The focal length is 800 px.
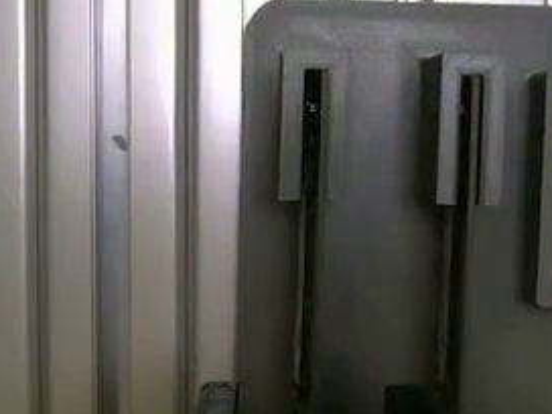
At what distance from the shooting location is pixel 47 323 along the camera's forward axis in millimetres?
216

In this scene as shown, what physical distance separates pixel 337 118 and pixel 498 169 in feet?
0.125

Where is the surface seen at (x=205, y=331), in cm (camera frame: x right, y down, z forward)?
(-1.9, 3.3, 21.6)

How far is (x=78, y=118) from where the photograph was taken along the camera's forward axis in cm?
21.2

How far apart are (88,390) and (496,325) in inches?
4.32

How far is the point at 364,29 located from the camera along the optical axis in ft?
0.663

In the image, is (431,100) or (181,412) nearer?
(431,100)

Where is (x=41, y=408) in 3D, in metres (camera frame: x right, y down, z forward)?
(-0.064, 0.055, 0.218)

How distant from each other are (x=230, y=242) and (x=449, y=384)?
0.221 feet

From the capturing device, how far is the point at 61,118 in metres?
0.212

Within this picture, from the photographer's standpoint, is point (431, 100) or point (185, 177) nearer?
point (431, 100)

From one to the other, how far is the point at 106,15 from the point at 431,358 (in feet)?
0.408

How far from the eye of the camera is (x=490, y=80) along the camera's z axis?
0.592 ft

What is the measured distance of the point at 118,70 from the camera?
0.212 meters

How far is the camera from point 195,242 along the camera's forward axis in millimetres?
214

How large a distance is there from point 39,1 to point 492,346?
0.492 feet

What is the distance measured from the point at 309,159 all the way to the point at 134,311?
65 mm

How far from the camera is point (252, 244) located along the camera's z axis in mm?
209

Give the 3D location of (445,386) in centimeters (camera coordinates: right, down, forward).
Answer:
(4.4, 4.6, 21.0)

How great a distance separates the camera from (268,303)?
0.689 ft
